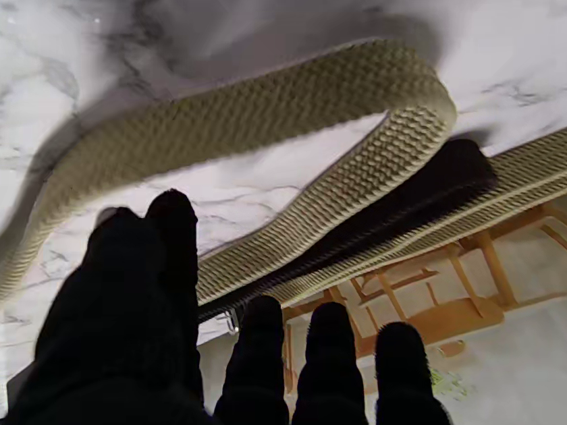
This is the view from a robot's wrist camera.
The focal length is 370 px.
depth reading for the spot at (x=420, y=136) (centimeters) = 18
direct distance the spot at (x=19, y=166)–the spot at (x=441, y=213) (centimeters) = 27
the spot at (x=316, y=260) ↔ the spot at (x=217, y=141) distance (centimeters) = 18
